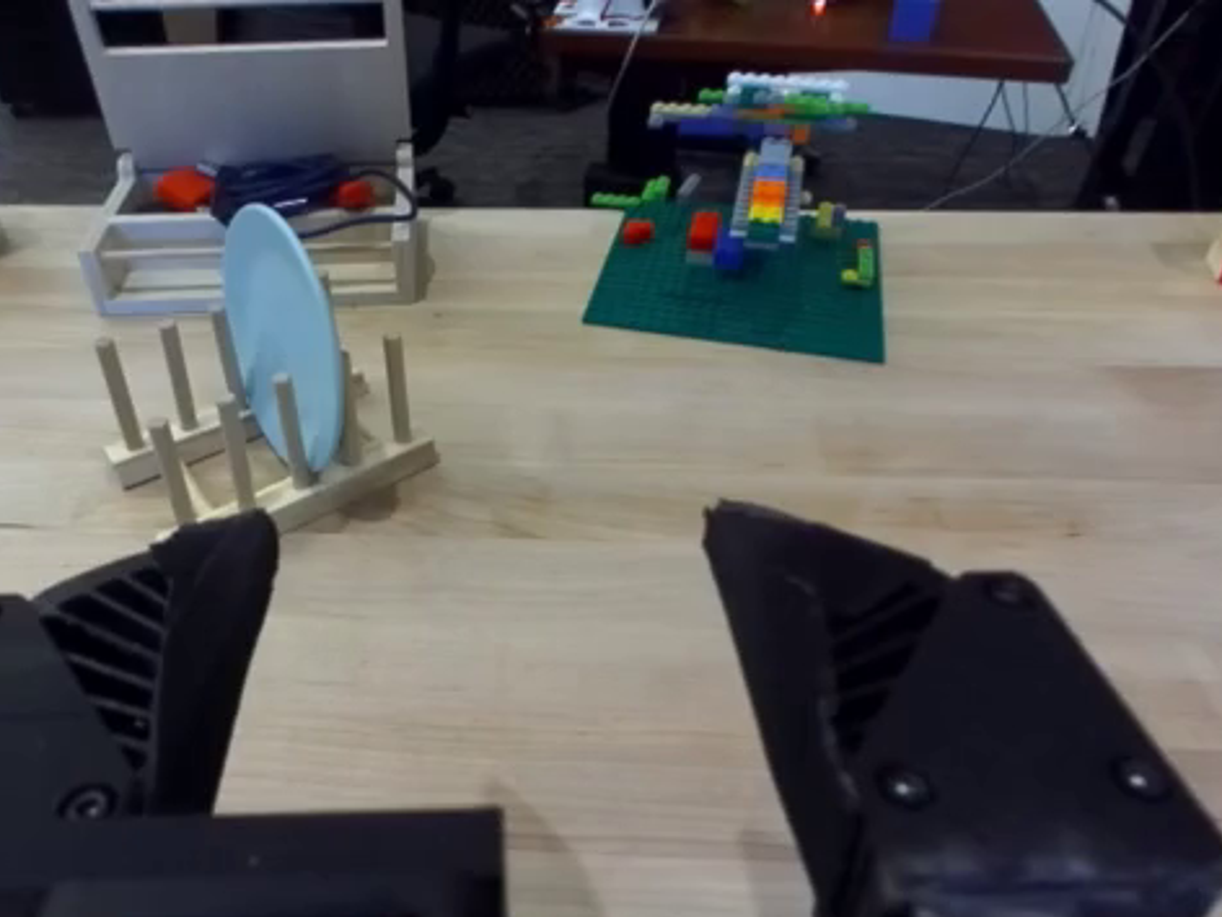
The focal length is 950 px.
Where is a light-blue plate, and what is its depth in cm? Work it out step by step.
Position in the image: (280, 319)
Edge pixels: (254, 206), (315, 469)
Apparent size = sqrt((315 - 254)**2 + (469 - 206)**2) = 270 px
Actual size ~ 11.0 cm
Depth = focal length * actual size / apparent size = 950 * 11.0 / 270 = 38.7 cm
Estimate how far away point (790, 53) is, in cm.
121.3
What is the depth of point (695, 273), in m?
0.561
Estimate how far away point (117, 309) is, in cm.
54.5
